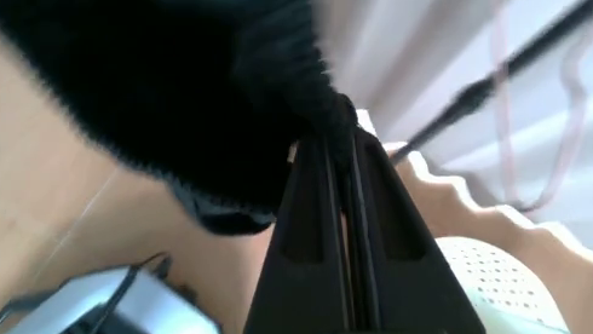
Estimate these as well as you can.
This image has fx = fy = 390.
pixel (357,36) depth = 37.6 inches
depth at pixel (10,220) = 43.0 inches
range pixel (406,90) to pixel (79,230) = 38.8 inches
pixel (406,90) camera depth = 40.6 inches
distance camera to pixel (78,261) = 42.9 inches
